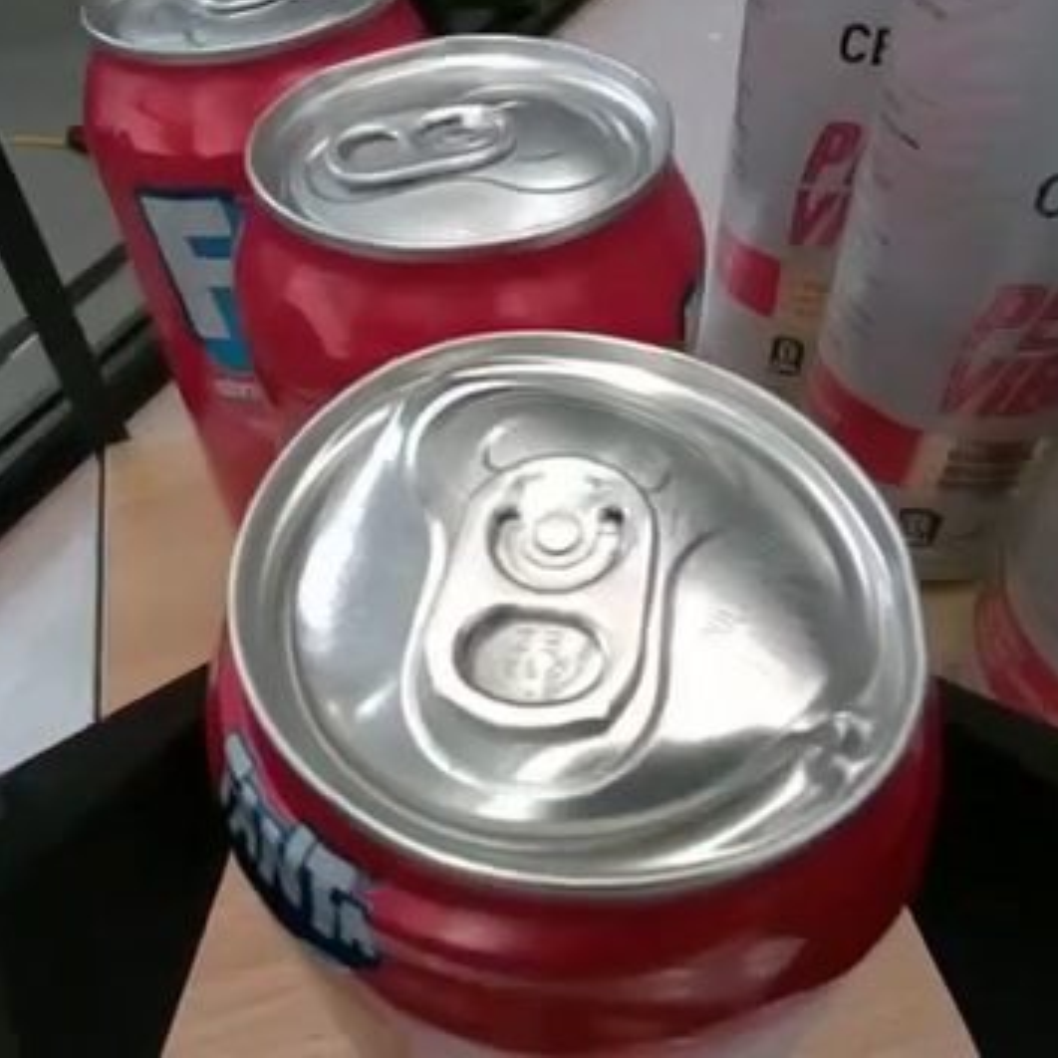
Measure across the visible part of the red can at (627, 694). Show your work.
True span: about 5.4 cm
Endpoints: (216, 694), (933, 694)
Apparent span = 933 - 216 = 717 px
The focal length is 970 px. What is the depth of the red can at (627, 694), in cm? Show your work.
Distance from the camera = focal length * true span / apparent span = 970 * 5.4 / 717 = 7.3 cm
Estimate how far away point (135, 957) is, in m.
0.078
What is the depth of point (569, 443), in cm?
8.4
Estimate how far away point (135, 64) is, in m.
0.154
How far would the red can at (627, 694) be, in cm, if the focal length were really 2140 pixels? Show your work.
Distance from the camera = focal length * true span / apparent span = 2140 * 5.4 / 717 = 16.1 cm
